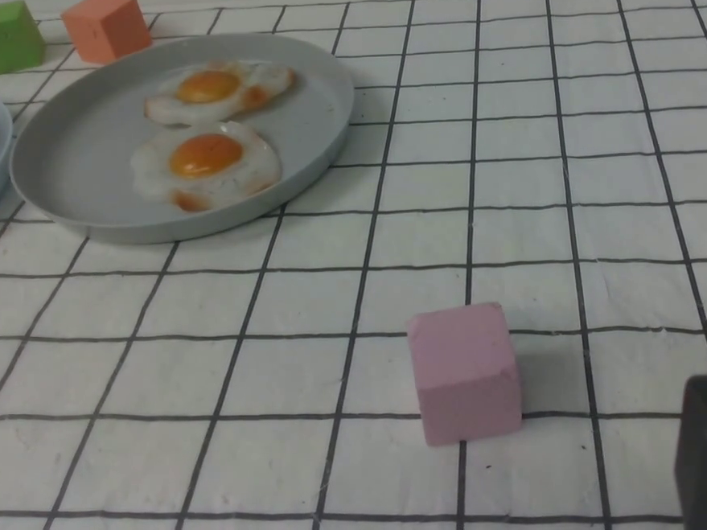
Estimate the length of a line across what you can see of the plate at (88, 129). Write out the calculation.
Physical size ≈ 18.3 cm
Opposite edges: (13, 182), (353, 97)
Size in pixels = √((353 - 13)² + (182 - 97)²) = 350 px
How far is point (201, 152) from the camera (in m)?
0.396
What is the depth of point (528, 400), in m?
0.275
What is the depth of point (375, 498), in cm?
25.3
